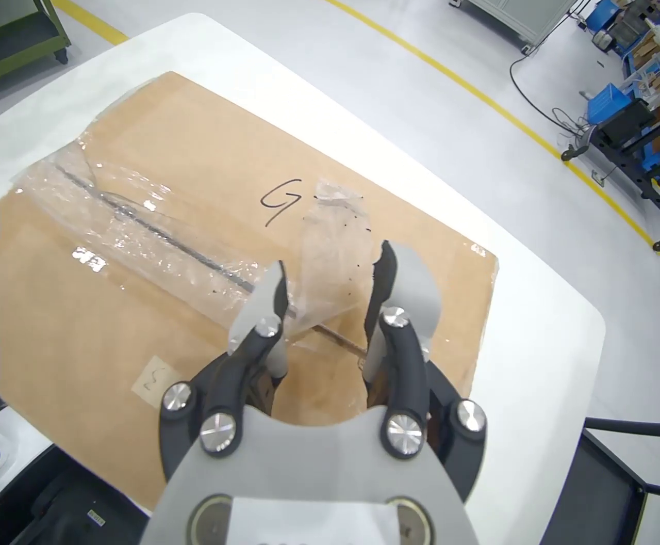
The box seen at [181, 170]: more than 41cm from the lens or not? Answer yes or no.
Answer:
No
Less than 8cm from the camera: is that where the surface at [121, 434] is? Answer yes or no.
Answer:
No
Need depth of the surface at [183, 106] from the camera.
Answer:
Around 18.5cm
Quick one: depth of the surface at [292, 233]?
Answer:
Around 16.8cm
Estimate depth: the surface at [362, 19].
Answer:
Around 171.6cm
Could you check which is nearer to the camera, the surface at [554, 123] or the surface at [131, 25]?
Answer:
The surface at [131, 25]
